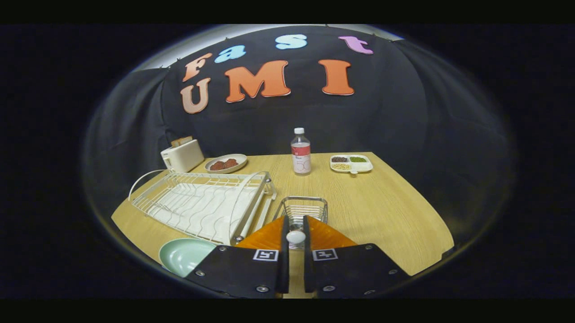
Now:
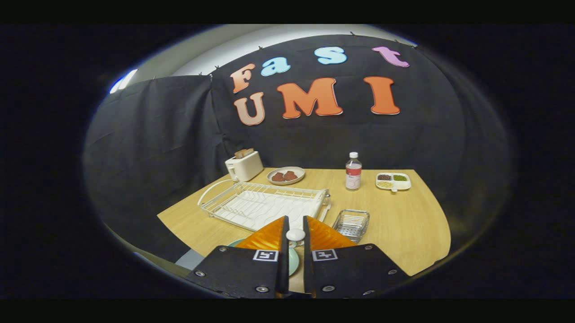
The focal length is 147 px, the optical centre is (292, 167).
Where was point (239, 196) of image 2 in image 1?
[173, 190]
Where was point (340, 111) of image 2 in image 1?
[288, 91]
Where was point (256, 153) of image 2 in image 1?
[194, 141]
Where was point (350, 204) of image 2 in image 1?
[302, 191]
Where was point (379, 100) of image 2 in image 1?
[332, 81]
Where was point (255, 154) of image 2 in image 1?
[193, 142]
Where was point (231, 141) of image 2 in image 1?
[174, 133]
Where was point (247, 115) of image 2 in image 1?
[190, 103]
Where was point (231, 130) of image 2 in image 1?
[174, 120]
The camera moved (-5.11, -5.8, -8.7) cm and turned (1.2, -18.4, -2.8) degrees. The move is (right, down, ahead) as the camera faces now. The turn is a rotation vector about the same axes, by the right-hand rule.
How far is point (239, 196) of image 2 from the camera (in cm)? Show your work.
Match in image 1: (173, 190)
Lens distortion: too large to triangulate
Depth: about 62.9 cm
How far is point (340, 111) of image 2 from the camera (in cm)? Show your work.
Match in image 1: (288, 91)
Lens distortion: too large to triangulate
Depth: about 65.9 cm
